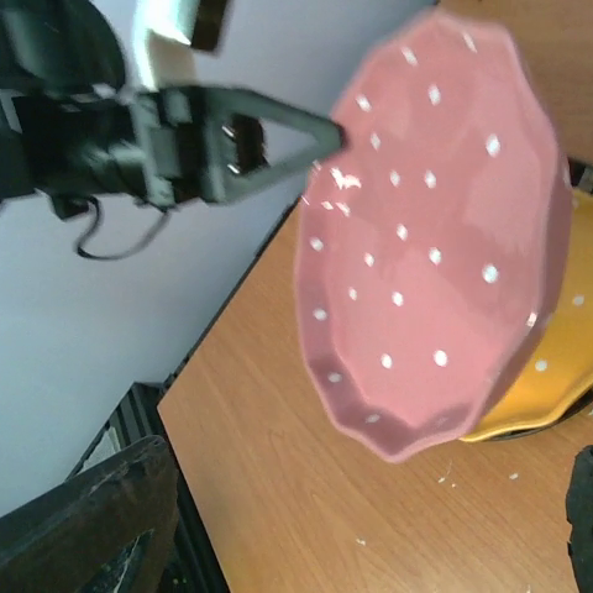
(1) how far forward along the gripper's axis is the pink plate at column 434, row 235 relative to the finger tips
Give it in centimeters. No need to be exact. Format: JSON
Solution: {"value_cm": 13}
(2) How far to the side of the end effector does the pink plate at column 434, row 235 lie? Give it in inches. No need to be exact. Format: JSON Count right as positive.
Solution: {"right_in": 1}
